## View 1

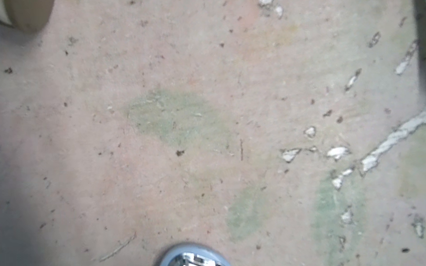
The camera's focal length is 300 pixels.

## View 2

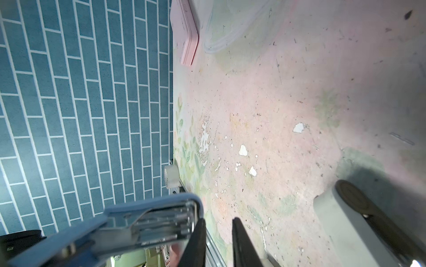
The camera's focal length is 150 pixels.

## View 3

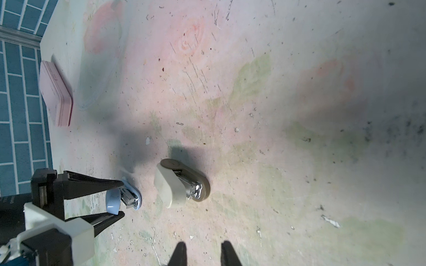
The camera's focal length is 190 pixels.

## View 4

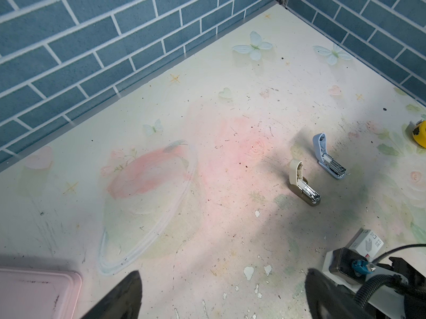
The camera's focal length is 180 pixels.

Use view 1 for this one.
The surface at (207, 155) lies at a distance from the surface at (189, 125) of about 1.2 cm.
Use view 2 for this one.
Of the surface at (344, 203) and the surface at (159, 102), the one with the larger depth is the surface at (159, 102).
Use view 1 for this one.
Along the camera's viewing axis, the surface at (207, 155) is 10.6 cm out.
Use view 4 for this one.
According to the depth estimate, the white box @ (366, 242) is 30.9 cm from the camera.
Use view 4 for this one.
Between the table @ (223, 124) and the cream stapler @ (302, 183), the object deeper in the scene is the table.
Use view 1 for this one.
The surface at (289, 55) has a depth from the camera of 10.5 cm.
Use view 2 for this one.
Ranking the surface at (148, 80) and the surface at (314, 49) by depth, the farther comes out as the surface at (148, 80).
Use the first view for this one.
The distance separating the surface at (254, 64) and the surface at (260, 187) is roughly 4.0 cm.
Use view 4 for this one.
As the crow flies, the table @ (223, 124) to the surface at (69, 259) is 38.1 cm.
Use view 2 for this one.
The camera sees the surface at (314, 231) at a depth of 15.4 cm.
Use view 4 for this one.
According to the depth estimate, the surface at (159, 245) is 32.2 cm from the camera.
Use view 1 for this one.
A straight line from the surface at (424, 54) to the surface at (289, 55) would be 4.4 cm long.
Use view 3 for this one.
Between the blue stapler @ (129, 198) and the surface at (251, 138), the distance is 21.2 cm.
